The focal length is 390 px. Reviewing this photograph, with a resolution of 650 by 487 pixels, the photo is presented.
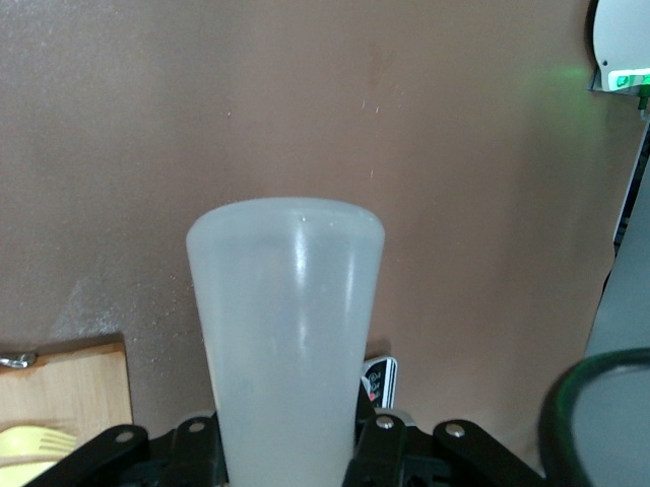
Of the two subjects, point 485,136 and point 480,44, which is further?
point 485,136

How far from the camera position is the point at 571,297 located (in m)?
0.714

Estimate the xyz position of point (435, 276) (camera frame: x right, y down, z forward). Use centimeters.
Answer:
(14.1, 4.1, 51.3)

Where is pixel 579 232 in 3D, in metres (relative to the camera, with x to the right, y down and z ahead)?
(0.425, -0.021, 0.657)

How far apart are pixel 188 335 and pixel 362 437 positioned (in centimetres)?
29.7

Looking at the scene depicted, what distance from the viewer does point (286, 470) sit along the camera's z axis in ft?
0.352

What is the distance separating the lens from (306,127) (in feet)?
1.186

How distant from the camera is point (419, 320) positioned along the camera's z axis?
52.5 centimetres

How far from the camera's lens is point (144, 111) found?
0.966 feet

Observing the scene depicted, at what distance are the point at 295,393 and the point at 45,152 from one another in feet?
0.894

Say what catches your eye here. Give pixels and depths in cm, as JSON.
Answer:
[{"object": "whitish bottle", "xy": [289, 326], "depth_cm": 10.9}]

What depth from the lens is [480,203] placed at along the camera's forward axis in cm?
51.3

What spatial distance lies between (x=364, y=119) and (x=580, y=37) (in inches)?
13.67

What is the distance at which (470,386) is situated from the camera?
2.099 feet

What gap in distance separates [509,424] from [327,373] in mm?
790

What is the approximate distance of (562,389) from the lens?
0.173 m

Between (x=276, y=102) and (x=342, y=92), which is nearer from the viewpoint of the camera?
(x=276, y=102)

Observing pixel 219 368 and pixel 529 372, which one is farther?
pixel 529 372
